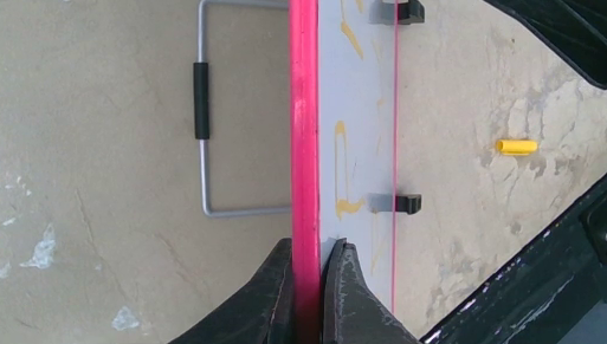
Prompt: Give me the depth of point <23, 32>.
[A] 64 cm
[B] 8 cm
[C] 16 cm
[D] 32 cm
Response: D

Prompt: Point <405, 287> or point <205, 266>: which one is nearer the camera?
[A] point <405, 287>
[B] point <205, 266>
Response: B

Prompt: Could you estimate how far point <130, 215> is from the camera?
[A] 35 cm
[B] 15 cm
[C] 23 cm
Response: A

